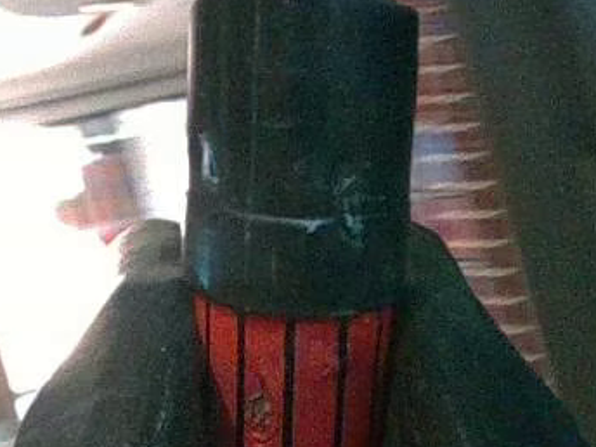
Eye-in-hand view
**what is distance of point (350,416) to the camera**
0.071 m from the camera.

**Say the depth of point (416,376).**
That's 0.065 m.

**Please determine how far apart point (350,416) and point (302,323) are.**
That's roughly 0.011 m.

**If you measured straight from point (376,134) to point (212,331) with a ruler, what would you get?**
Roughly 0.025 m.

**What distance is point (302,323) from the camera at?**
I'd say 0.068 m.

